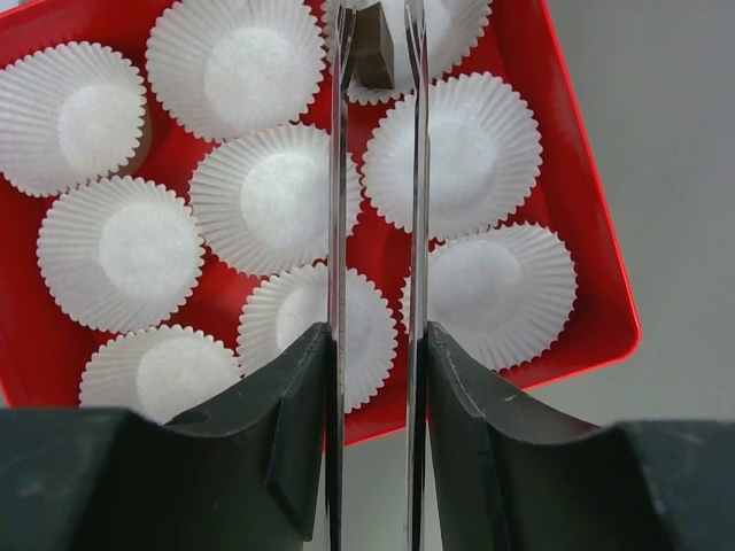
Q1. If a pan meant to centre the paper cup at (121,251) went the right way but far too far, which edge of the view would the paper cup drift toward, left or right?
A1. Right

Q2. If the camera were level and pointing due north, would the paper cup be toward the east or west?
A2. West

